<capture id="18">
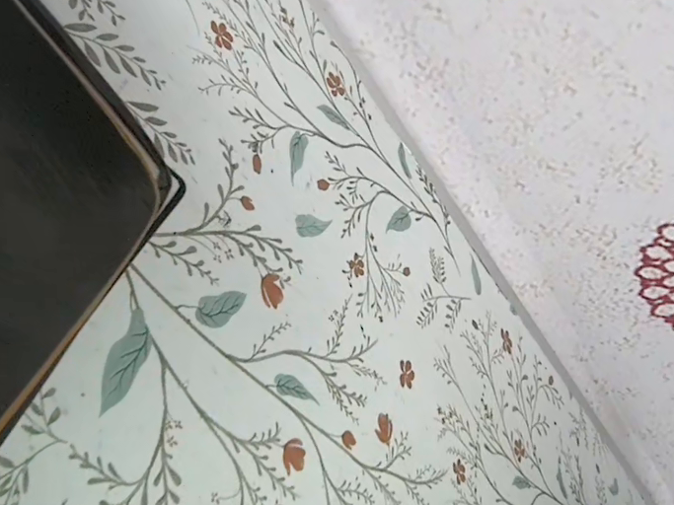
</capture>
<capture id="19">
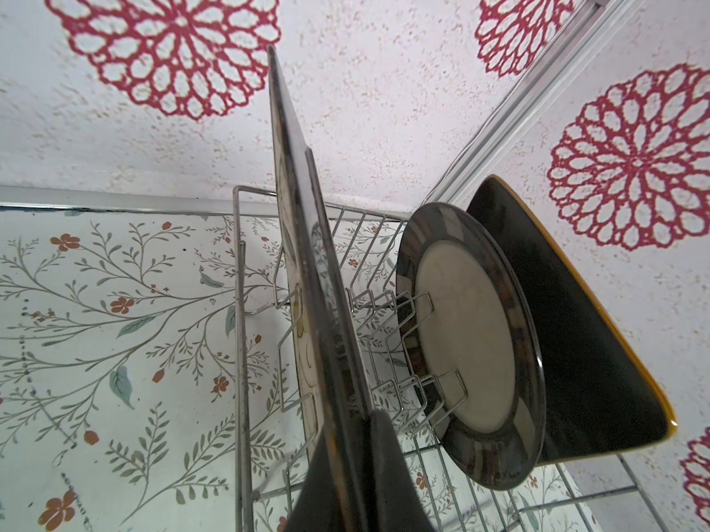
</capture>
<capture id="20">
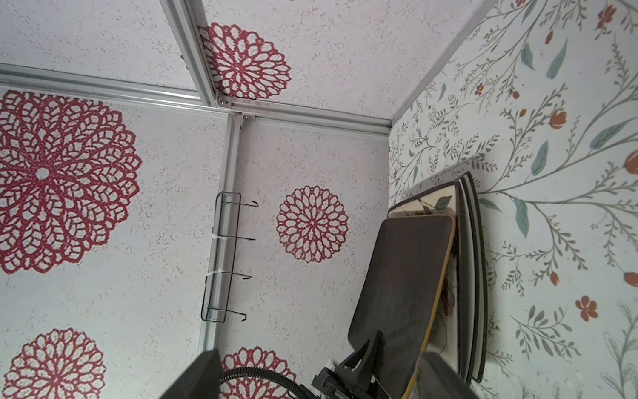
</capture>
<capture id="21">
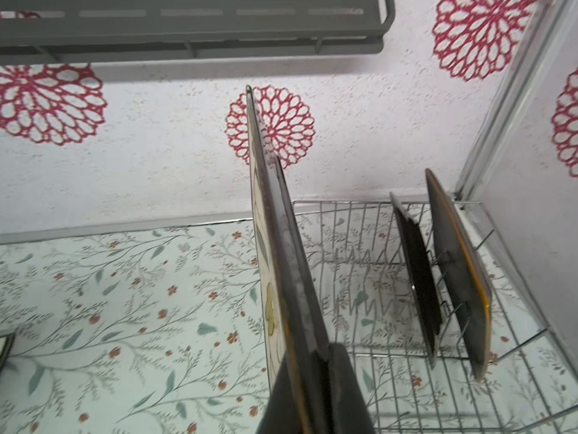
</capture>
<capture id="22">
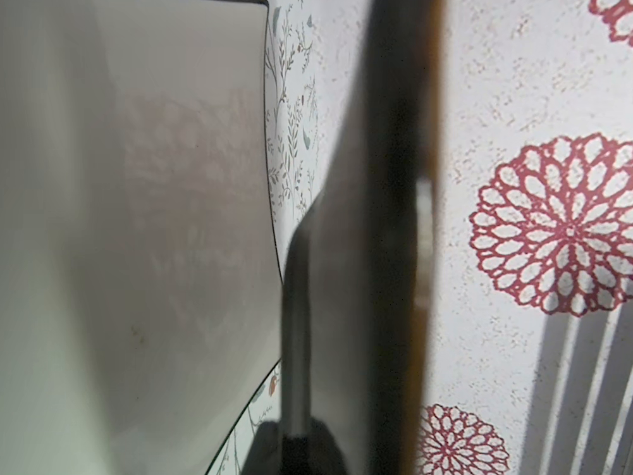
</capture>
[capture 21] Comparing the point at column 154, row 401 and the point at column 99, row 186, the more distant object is the point at column 99, row 186.
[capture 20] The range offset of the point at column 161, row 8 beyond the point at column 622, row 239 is 25.2 centimetres.
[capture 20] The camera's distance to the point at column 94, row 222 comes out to 59.3 centimetres.
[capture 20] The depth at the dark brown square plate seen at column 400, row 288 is 40.0 centimetres.
